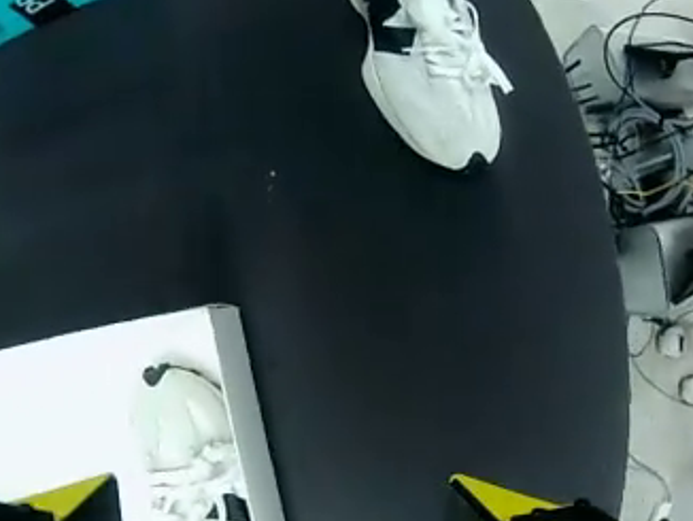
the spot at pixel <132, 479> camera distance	37 centimetres
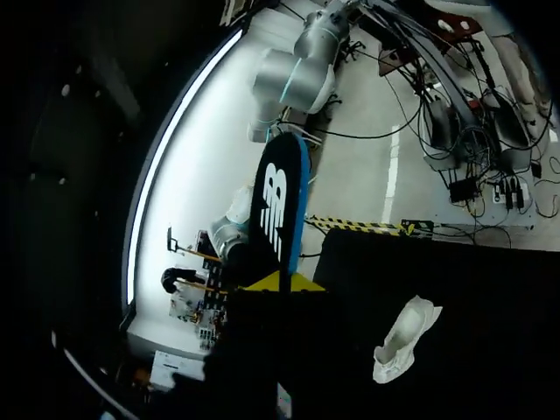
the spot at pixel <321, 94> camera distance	33 centimetres
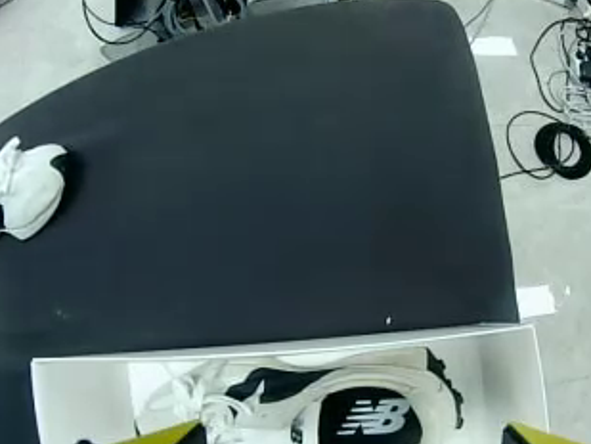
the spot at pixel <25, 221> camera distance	45 centimetres
